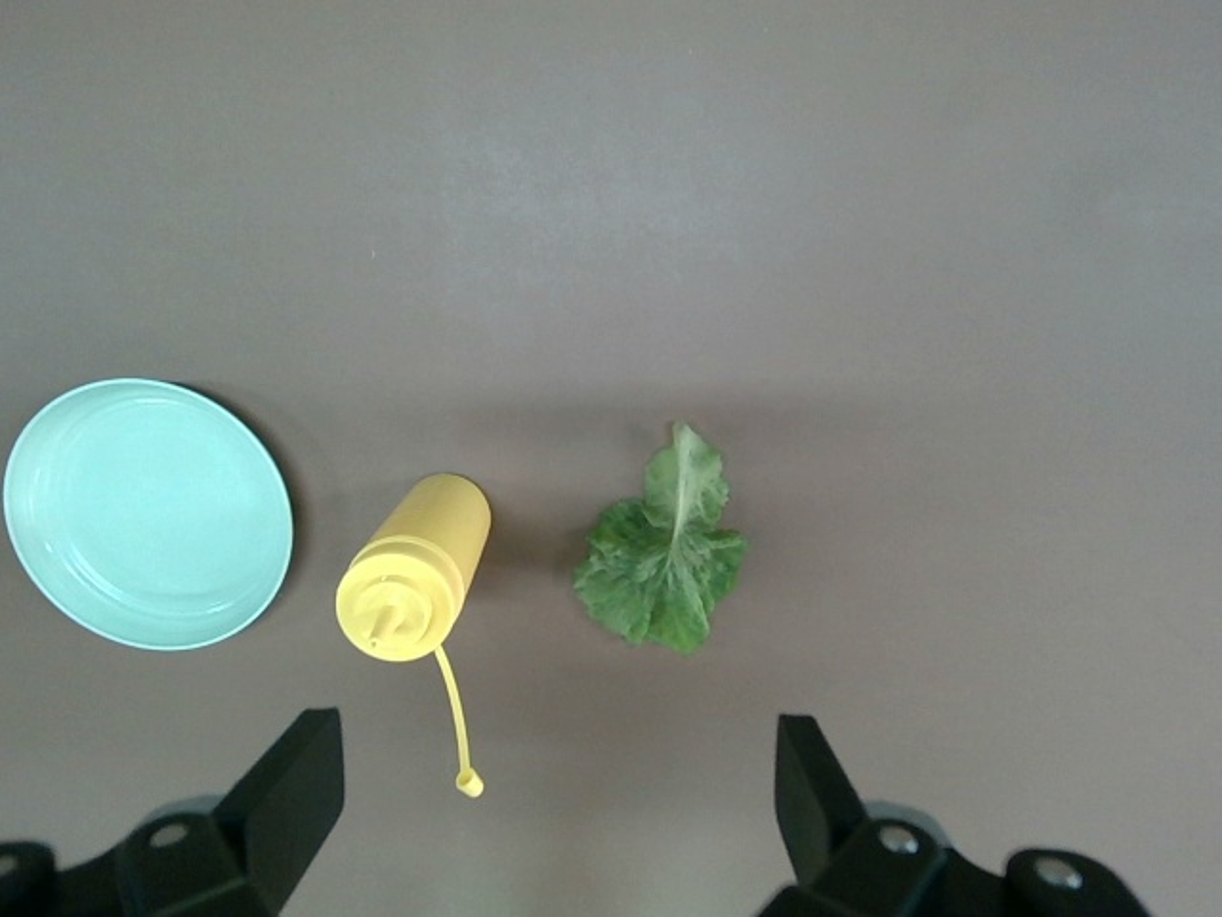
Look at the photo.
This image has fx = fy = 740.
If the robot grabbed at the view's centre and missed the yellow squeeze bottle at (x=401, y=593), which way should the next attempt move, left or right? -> Left.
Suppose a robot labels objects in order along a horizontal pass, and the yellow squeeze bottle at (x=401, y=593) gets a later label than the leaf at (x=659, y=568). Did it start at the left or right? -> Right.
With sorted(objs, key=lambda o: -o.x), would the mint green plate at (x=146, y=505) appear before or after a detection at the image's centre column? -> After.
